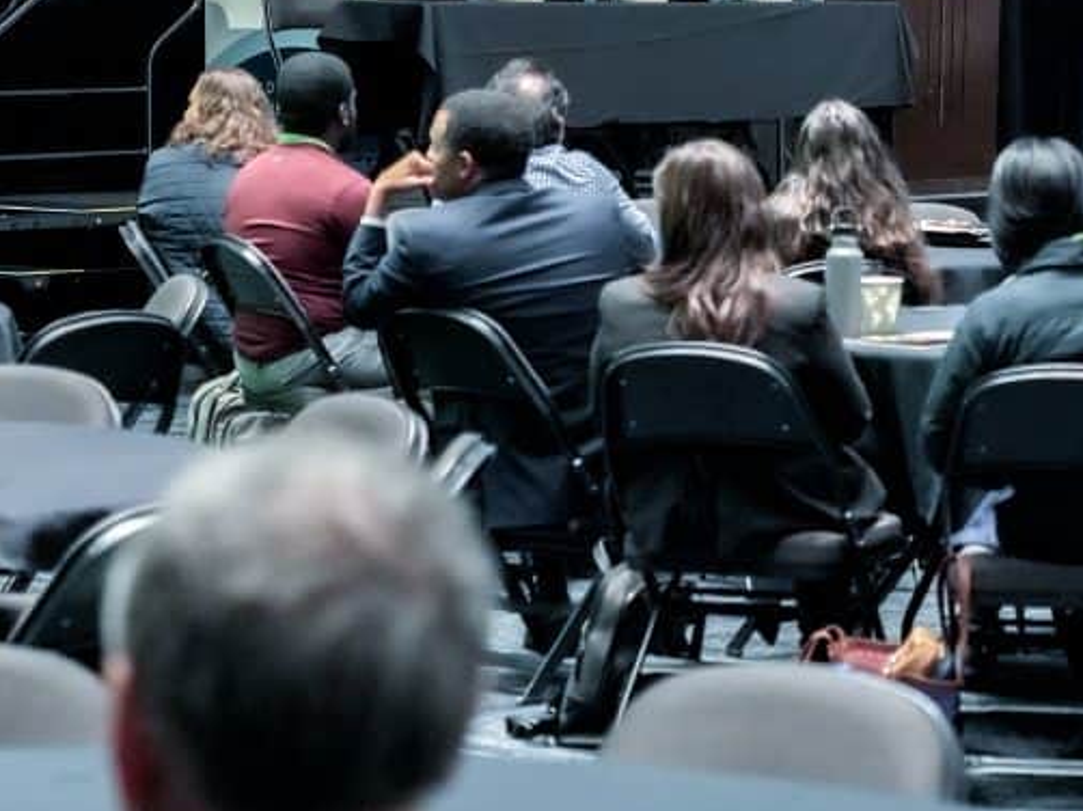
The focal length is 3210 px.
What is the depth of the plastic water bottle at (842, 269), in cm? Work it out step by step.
Edges: (845, 215), (845, 338)
Physical size ≈ 24.4 cm
Apparent size = 338 - 215 = 123 px
Depth = focal length × physical size / apparent size = 3210 × 24.4 / 123 = 636.8 cm
